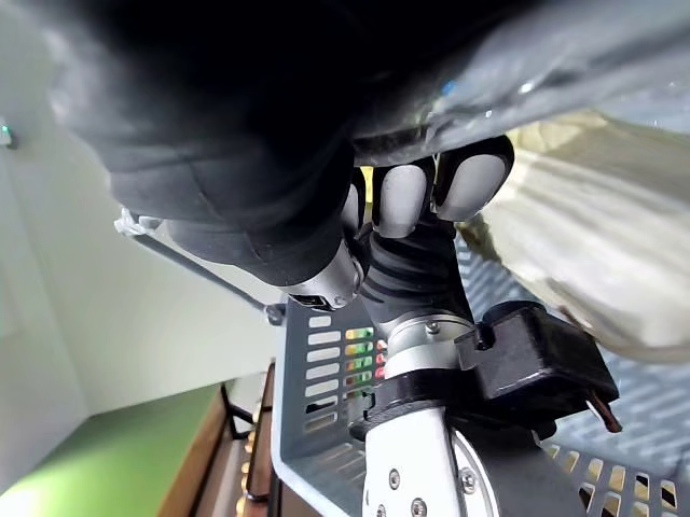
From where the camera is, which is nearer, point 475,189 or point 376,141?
point 376,141

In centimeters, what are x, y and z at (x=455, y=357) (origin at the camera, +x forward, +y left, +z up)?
(14.5, -5.3, -3.8)

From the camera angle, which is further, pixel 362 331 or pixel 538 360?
pixel 362 331

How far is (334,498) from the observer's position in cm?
24.9

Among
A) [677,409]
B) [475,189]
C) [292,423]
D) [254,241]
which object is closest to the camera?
[254,241]

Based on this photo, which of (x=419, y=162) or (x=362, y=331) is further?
(x=362, y=331)

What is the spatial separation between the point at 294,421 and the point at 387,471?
0.659ft

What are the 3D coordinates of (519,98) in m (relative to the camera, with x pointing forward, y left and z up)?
(0.061, -0.034, 0.032)

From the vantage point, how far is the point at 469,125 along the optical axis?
0.068 meters

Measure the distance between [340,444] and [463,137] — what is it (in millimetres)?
318

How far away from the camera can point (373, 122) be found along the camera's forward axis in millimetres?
66

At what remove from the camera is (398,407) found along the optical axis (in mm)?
125

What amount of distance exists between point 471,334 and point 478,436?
4.1 cm

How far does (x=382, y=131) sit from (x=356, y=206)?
3.7 centimetres

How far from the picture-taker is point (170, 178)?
0.054 meters

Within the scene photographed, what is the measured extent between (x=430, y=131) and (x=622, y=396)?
0.278m

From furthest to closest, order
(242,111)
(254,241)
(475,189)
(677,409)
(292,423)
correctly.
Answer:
(292,423) > (677,409) > (475,189) > (254,241) > (242,111)

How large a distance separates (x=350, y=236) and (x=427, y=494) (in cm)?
9.1

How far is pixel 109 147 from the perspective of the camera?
1.88 inches

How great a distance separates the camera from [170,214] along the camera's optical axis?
61 mm

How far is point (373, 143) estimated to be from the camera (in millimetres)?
72

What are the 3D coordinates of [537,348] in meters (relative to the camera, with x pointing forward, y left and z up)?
(0.117, -0.072, -0.028)

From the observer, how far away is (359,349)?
33.2 cm
